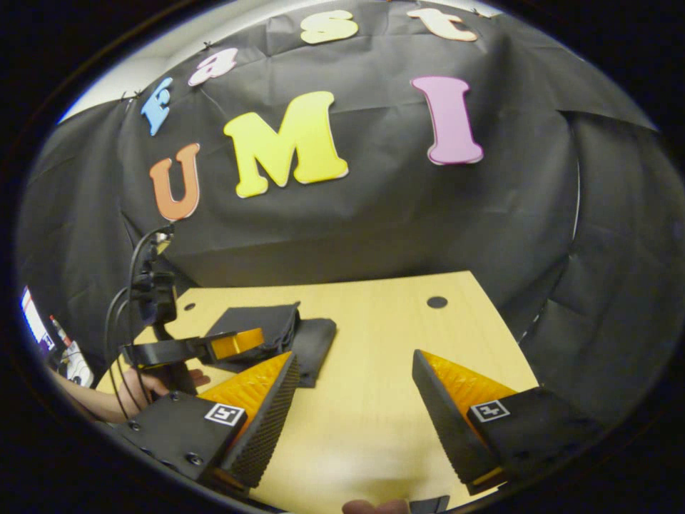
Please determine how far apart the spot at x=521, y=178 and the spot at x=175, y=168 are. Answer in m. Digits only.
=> 0.956
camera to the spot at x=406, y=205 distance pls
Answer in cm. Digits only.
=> 50.6
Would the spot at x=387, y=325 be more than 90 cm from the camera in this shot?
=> no
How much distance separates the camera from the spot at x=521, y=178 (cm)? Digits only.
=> 43.0
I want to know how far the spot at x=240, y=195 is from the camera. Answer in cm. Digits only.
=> 54.2
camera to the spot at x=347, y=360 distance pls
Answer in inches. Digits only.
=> 16.2
